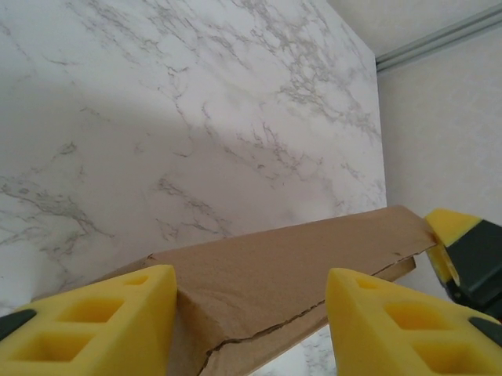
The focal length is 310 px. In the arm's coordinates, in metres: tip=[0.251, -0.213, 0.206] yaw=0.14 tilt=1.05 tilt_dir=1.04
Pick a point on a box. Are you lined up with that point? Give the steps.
Box: at (282, 266)
Where the gripper would land if lowered vertically: (206, 278)
Error right in the picture: about 0.041 m
Error up in the picture: about 0.003 m
Picture right, in the arm's axes = (cos(yaw), sin(yaw)) = (cos(0.14), sin(0.14)) = (0.990, 0.140)
Picture up, in the arm's axes = (-sin(yaw), cos(yaw)) = (-0.140, 0.990)
Move = error right * picture right + error up * picture up = 0.041 * (0.990, 0.140) + 0.003 * (-0.140, 0.990) = (0.040, 0.009) m
Target = tip + move = (0.251, -0.213) + (0.040, 0.009) = (0.291, -0.204) m
Length of the move = sqrt(0.040^2 + 0.009^2) = 0.041 m
Lined up (within 0.02 m)? 0.041 >= 0.02, so no
